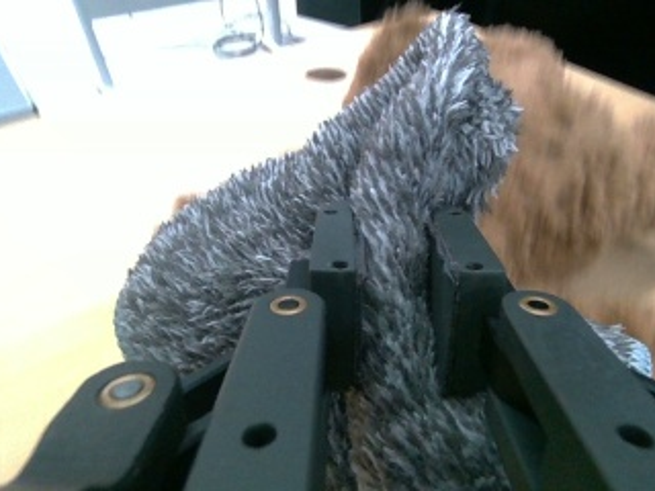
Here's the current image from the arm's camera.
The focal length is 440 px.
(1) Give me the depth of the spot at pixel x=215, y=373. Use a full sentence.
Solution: The distance from the camera to the spot at pixel x=215, y=373 is 0.076 meters.
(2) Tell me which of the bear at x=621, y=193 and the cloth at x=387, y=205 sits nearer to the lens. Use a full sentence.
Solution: Checking the bear at x=621, y=193 against the cloth at x=387, y=205, the one with less depth is the cloth.
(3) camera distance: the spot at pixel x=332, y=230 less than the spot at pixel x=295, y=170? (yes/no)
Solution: yes
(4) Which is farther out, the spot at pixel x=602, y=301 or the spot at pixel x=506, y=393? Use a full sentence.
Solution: For the spot at pixel x=602, y=301 versus the spot at pixel x=506, y=393, the deeper object is the spot at pixel x=602, y=301.
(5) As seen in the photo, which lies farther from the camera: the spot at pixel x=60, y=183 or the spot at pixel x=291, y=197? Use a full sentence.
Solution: Comparing the spot at pixel x=60, y=183 with the spot at pixel x=291, y=197, the object at greater depth is the spot at pixel x=60, y=183.
